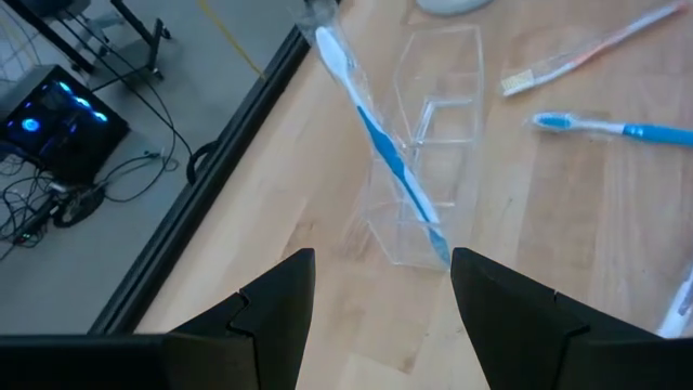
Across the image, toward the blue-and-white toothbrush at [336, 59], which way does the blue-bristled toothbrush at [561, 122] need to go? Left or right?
left
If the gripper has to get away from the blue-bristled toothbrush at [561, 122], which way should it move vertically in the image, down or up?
down
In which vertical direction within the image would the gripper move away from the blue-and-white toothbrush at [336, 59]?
down
